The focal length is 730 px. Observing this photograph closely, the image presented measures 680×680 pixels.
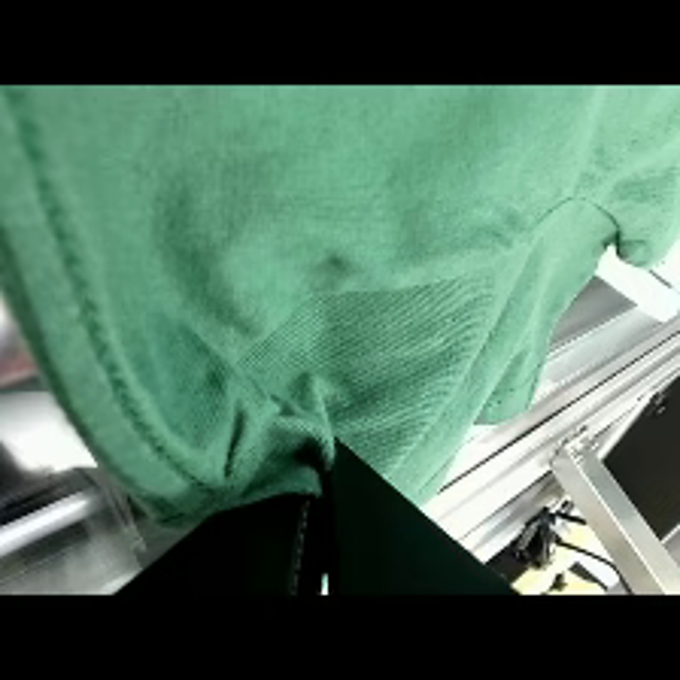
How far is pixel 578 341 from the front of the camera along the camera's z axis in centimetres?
34.4

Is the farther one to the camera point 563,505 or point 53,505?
point 563,505

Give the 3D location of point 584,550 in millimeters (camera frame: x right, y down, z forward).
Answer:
(218, 163, 596)

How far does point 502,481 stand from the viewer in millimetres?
393

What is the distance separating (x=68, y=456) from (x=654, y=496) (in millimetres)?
491

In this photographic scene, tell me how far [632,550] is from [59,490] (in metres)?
0.309

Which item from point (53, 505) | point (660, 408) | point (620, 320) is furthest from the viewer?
point (660, 408)

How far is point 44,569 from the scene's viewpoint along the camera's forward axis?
18.1cm

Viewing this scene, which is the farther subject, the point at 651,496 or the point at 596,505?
the point at 651,496

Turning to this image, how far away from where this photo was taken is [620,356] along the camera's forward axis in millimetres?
435

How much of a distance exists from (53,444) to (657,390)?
0.455 m

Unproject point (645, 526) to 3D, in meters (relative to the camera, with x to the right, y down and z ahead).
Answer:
(0.180, 0.096, 0.400)

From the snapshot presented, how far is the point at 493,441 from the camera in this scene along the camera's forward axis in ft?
1.222

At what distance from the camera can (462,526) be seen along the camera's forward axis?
38.1cm

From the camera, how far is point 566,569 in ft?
2.000

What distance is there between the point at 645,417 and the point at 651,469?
0.041 metres

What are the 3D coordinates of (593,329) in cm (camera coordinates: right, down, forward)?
(13.2, -1.1, 34.8)

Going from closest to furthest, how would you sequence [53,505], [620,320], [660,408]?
[53,505] < [620,320] < [660,408]

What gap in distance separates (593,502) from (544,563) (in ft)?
0.661

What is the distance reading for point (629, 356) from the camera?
450 mm

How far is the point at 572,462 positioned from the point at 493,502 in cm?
5.4

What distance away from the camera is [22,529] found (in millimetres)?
170
